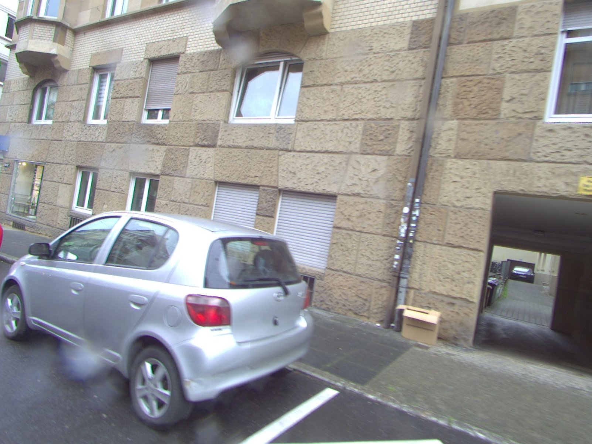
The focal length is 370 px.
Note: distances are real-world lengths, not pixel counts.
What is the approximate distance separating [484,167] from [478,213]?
0.70 meters

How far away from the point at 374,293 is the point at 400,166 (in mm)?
2199

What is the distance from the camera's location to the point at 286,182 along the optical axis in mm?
7587

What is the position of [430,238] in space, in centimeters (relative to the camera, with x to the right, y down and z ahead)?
(222, 26, 595)

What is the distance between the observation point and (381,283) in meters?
6.30

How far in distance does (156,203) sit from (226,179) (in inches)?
97.5

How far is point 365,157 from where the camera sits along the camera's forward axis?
6.72 metres

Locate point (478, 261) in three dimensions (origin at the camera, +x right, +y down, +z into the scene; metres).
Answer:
(2.81, 0.59, 5.53)

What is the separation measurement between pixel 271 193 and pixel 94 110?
826 cm

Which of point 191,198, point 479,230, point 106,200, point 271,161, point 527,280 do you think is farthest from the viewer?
point 527,280

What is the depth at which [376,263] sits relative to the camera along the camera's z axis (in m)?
6.40

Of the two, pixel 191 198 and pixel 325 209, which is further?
pixel 191 198

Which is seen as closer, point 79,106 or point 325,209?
point 325,209

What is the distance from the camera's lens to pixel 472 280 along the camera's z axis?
553 cm

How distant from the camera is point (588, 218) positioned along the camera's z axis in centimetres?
641

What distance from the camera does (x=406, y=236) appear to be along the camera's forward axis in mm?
6085

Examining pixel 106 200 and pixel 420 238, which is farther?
pixel 106 200

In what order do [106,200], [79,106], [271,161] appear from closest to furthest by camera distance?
[271,161]
[106,200]
[79,106]

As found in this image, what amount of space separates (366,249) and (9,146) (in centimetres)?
1560

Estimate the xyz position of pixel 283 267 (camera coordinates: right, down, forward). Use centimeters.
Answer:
(-12, 45, 371)

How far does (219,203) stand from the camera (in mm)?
8752

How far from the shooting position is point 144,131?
34.0 feet

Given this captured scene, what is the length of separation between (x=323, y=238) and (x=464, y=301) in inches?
108
